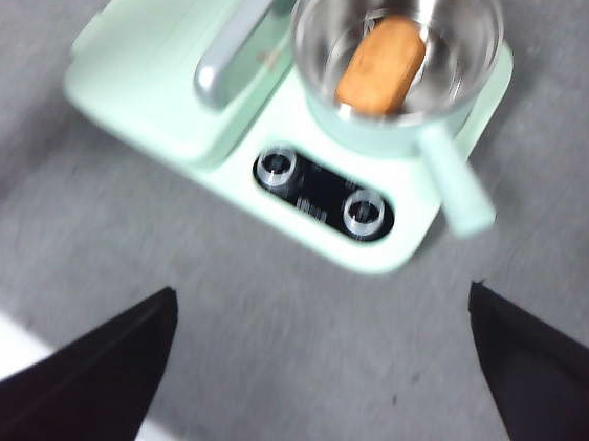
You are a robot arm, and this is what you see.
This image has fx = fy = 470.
**Horizontal and vertical move so the jaws point at the orange-brown potato at x=379, y=64 in cm?**
Correction is 4.1 centimetres right and 3.2 centimetres up.

**how much further does the gripper need to advance to be level with the steel pot at x=440, y=43
(in cm)**
29.3 centimetres ahead.

**Which direction and how far sideways to align the fingertips with the steel pot at x=440, y=43 in cm?**
Probably 9.4 centimetres right.

**What vertical jog, in the end effector's frame, puts the fingertips in line with the steel pot at x=440, y=43 in cm?**
Jog 4.3 centimetres up.

**How far is the orange-brown potato at x=379, y=64 in front of your fingers, counting only the gripper's forward direction in cm?**
Roughly 25.0 centimetres ahead of the tips.

